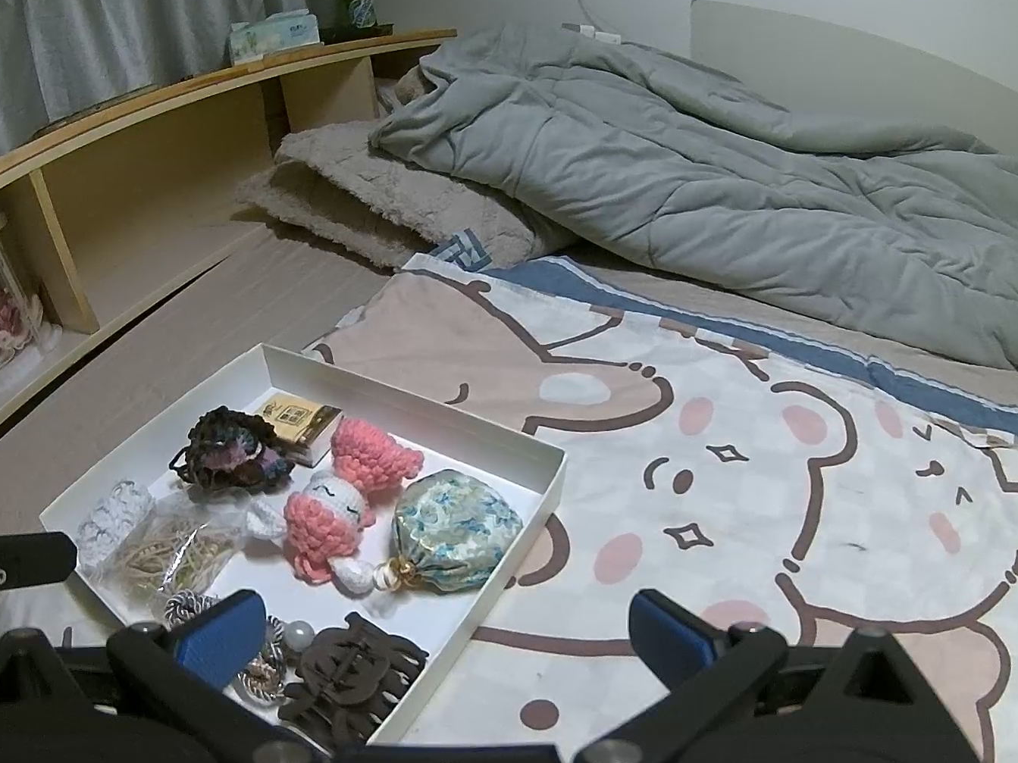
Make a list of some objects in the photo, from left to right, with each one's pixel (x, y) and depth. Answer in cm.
- clear plastic bag: [185, 542], 35.9 cm
- small yellow box: [309, 426], 45.2 cm
- pink crochet doll: [321, 526], 35.3 cm
- beige fleece cushion: [327, 181], 78.6 cm
- blue floral pouch: [451, 530], 36.1 cm
- white shallow box: [528, 471], 41.7 cm

